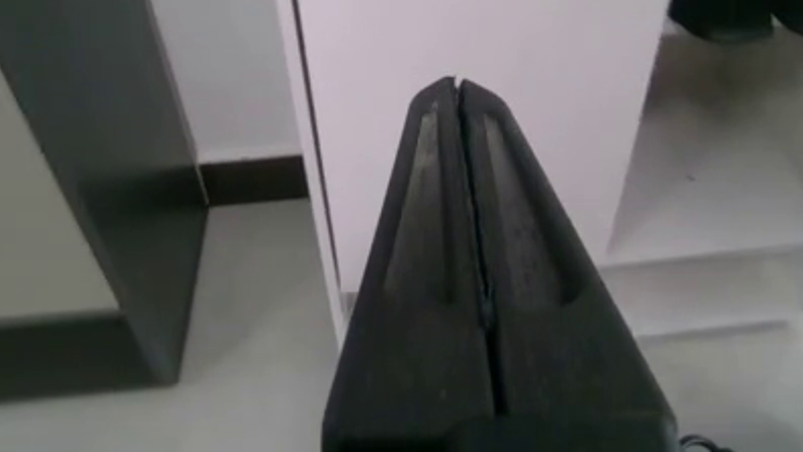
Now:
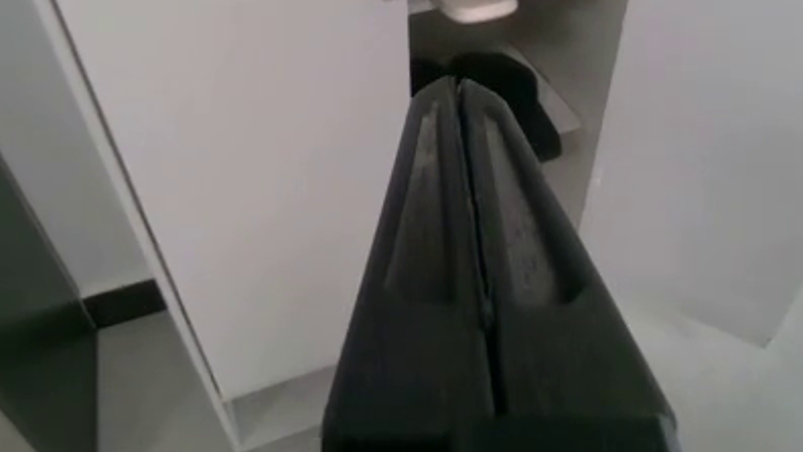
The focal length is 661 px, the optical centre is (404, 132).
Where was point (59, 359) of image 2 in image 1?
[164, 214]
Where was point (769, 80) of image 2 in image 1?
out of view
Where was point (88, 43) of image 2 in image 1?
out of view
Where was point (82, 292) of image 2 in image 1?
[199, 158]
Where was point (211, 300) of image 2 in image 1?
[359, 142]
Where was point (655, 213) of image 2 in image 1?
out of view
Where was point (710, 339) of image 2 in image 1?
out of view
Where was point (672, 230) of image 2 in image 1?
out of view
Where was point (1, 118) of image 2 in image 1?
out of view
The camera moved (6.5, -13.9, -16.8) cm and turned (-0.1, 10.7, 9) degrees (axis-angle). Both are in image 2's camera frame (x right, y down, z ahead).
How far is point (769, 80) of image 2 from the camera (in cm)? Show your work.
In image 1: out of view, so can't triangulate
Estimated depth ≈ 55.4 cm
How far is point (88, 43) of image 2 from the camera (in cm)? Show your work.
In image 1: out of view, so can't triangulate
Estimated depth ≈ 42.2 cm
